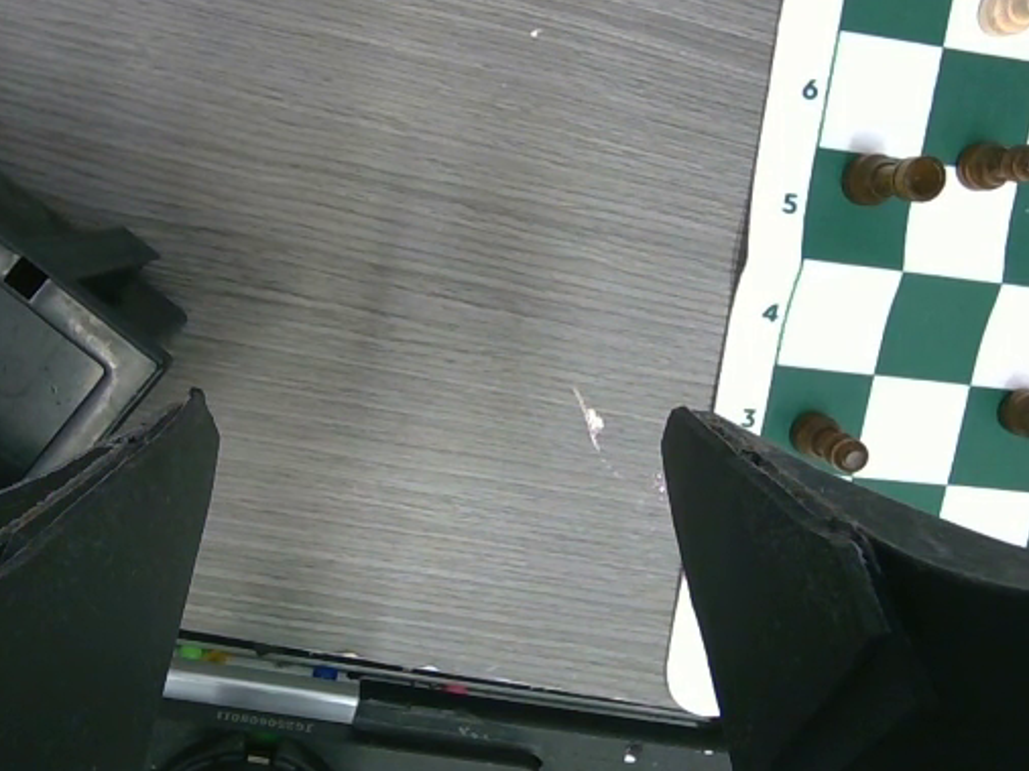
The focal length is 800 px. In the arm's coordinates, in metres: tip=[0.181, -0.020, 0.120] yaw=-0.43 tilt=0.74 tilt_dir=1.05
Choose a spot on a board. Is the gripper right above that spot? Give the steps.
Board: pixel (891, 318)
Spot straight below the gripper: (418, 336)
Error right in the picture ≈ 0.162 m
Error up in the picture ≈ 0.005 m
Picture right, in the arm's axes = (cos(yaw), sin(yaw)) = (cos(-0.43), sin(-0.43)) = (0.909, -0.417)
Picture up, in the arm's axes = (-sin(yaw), cos(yaw)) = (0.417, 0.909)
Move = error right × picture right + error up × picture up = 0.162 × (0.909, -0.417) + 0.005 × (0.417, 0.909) = (0.149, -0.063) m
New position = tip + move = (0.181, -0.020) + (0.149, -0.063) = (0.330, -0.083) m
Distance to move = √(0.149² + (-0.063)²) = 0.162 m
Lined up (within 0.02 m)? 0.162 ≥ 0.02, so no
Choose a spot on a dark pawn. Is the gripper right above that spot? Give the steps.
Dark pawn: pixel (877, 180)
Spot straight below the gripper: (418, 336)
Error right in the picture ≈ 0.144 m
Error up in the picture ≈ 0.051 m
Picture right, in the arm's axes = (cos(yaw), sin(yaw)) = (cos(-0.43), sin(-0.43)) = (0.909, -0.417)
Picture up, in the arm's axes = (-sin(yaw), cos(yaw)) = (0.417, 0.909)
Move = error right × picture right + error up × picture up = 0.144 × (0.909, -0.417) + 0.051 × (0.417, 0.909) = (0.152, -0.014) m
New position = tip + move = (0.181, -0.020) + (0.152, -0.014) = (0.333, -0.034) m
Distance to move = √(0.152² + (-0.014)²) = 0.153 m
Lined up (within 0.02 m)? 0.153 ≥ 0.02, so no
